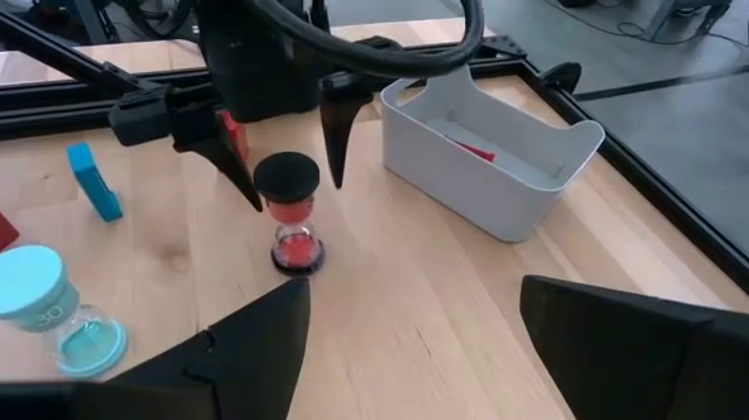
**Sliding the red-sand timer at pixel x=287, y=172 straight sideways in the image until it meets the blue charger block at pixel x=100, y=195, which direction would it travel: left or right?**
Left.

**Suppose a coordinate system puts the blue charger block at pixel x=100, y=195 at a lower x than the red-sand timer at pixel x=287, y=172. Toward which image side, left or right, does x increase?**
Right.

